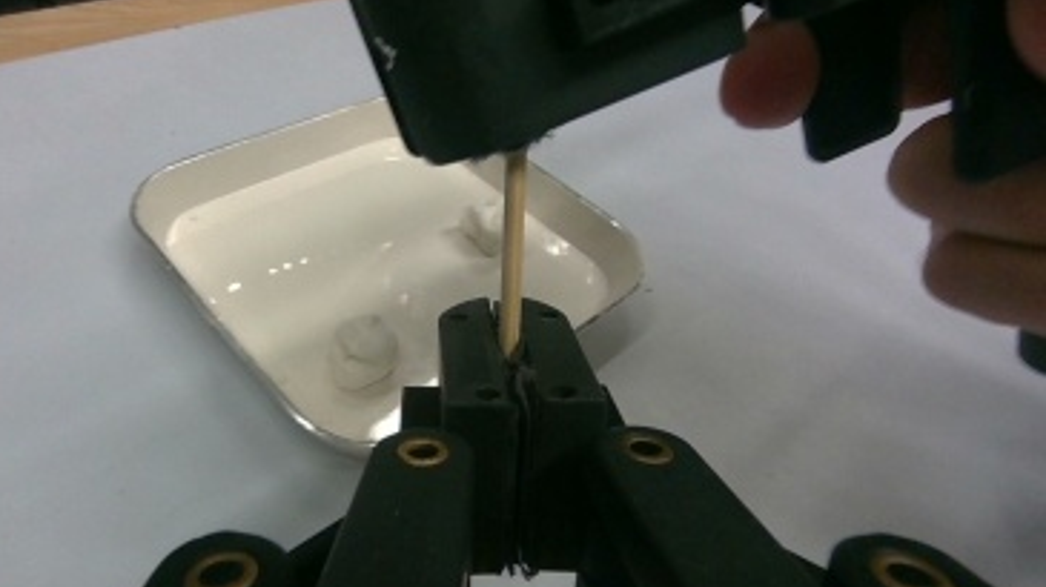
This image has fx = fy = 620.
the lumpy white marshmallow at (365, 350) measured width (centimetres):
2.2
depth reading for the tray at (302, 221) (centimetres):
25.0
